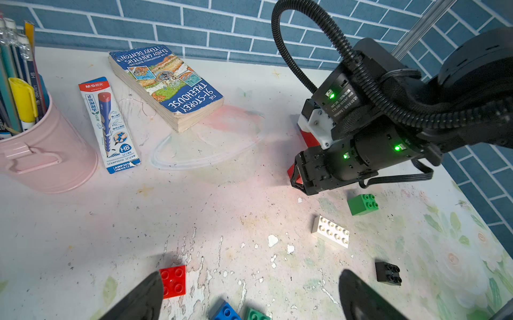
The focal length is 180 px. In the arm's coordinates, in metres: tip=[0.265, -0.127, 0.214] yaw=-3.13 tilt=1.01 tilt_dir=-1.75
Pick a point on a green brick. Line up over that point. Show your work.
Green brick: pixel (362, 203)
Where the gripper would land: (211, 277)
Error right in the image ≈ 0.279 m
Error up in the image ≈ 0.119 m
Image right, in the arm's axes = (cos(yaw), sin(yaw)) = (cos(-3.13), sin(-3.13)) = (-1.000, -0.012)
Image up, in the arm's axes = (-sin(yaw), cos(yaw)) = (0.012, -1.000)
Move = error right · image right + error up · image up = 0.279 · (-1.000, -0.012) + 0.119 · (0.012, -1.000) = (-0.278, -0.122) m
New position = tip + move = (0.265, -0.127) + (-0.278, -0.122) = (-0.013, -0.249) m
Length of the move = √((-0.278)² + (-0.122)²) = 0.304 m
Lined up already (within 0.02 m)? 0.304 ≥ 0.02, so no
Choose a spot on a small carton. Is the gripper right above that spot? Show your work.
Small carton: pixel (120, 157)
Where the gripper would land: (211, 277)
Error right in the image ≈ -0.167 m
Error up in the image ≈ 0.164 m
Image right, in the arm's axes = (cos(yaw), sin(yaw)) = (cos(-3.13), sin(-3.13)) = (-1.000, -0.012)
Image up, in the arm's axes = (-sin(yaw), cos(yaw)) = (0.012, -1.000)
Move = error right · image right + error up · image up = -0.167 · (-1.000, -0.012) + 0.164 · (0.012, -1.000) = (0.169, -0.162) m
New position = tip + move = (0.265, -0.127) + (0.169, -0.162) = (0.434, -0.289) m
Length of the move = √(0.169² + (-0.162)²) = 0.234 m
Lined up (within 0.02 m)? 0.234 ≥ 0.02, so no
